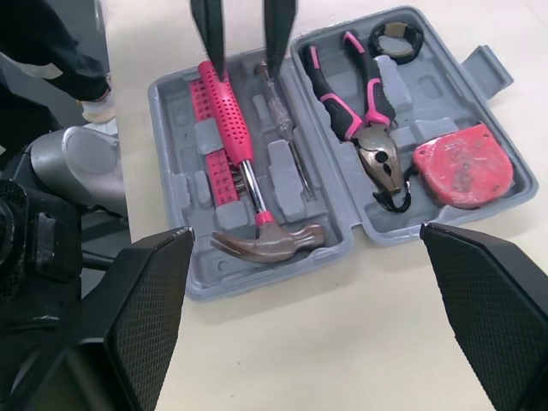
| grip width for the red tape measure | 57 millimeters |
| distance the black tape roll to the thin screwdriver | 134 millimeters |
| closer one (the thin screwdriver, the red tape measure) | The red tape measure |
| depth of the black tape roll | 288 millimeters |
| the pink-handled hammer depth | 250 millimeters |
